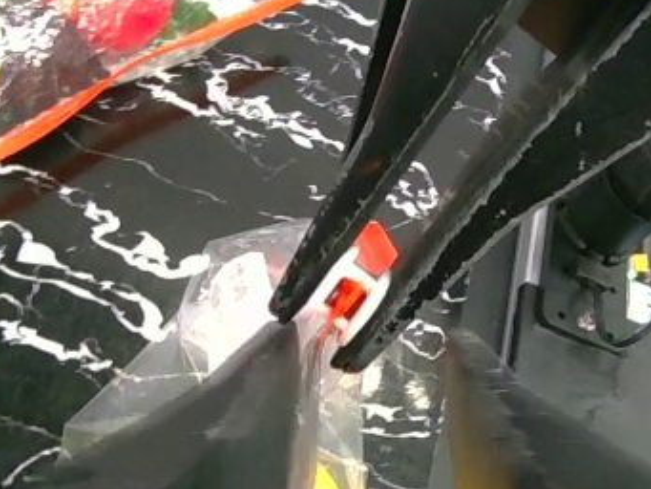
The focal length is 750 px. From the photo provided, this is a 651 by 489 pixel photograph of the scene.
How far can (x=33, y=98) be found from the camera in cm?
42.9

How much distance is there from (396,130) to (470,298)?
41.0 centimetres

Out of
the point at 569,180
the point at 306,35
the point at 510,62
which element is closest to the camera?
the point at 569,180

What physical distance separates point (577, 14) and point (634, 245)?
433mm

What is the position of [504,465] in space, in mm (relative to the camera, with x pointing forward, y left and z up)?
(85, -21, -26)

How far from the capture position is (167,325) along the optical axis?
16.75 inches

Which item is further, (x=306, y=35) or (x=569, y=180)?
(x=306, y=35)

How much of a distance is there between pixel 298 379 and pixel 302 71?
464 millimetres

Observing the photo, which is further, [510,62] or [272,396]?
[510,62]

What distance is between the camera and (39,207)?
1.443 ft

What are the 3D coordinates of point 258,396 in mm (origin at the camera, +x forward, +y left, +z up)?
(107, 9, -22)

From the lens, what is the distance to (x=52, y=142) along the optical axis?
46.5 cm

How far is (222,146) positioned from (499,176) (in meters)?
0.410

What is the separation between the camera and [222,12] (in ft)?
1.692

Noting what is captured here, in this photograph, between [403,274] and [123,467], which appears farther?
[403,274]

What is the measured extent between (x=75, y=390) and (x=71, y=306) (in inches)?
1.89

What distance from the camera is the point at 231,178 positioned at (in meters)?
0.491

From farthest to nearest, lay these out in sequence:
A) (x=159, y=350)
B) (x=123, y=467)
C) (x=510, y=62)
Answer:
(x=510, y=62), (x=159, y=350), (x=123, y=467)

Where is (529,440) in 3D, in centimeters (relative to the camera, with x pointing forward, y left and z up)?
(8.5, -2.4, -2.3)

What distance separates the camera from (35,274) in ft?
1.375

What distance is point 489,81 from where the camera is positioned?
0.625 meters

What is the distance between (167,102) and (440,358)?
24.7 centimetres

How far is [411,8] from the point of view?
103 millimetres
